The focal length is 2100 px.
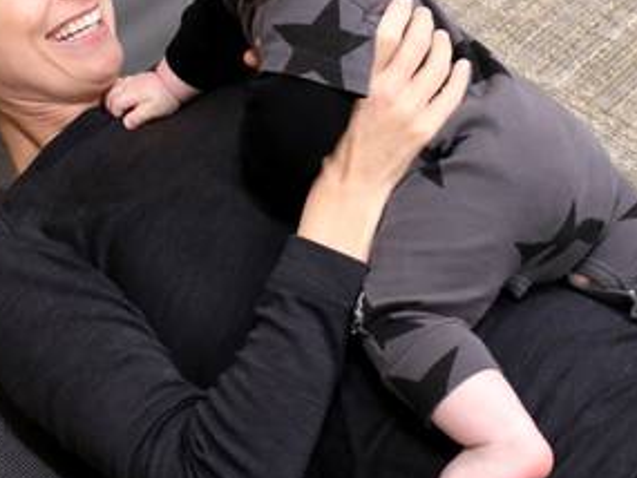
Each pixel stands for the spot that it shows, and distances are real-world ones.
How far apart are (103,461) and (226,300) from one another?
16 centimetres

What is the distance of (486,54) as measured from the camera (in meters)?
1.72

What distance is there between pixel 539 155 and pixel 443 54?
11cm

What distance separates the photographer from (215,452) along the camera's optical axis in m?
1.63

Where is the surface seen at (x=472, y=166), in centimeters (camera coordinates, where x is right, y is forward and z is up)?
(12, 165, 6)

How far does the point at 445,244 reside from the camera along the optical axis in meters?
1.64

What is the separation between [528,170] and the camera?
5.43ft

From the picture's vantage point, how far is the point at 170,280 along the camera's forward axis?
1.73 meters

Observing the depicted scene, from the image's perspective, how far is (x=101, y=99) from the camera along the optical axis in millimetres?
1878

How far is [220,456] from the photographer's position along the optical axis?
5.33ft

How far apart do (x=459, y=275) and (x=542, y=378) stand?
0.33 feet

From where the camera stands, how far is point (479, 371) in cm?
159

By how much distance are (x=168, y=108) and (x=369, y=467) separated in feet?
1.27

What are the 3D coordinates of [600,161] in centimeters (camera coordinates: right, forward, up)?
(23, 173, 6)

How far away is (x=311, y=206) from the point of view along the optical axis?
1.65m

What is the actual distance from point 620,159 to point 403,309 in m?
0.69

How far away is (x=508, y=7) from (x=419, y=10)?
818mm

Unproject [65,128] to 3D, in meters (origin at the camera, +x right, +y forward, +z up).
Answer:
(-0.22, 1.85, 0.10)
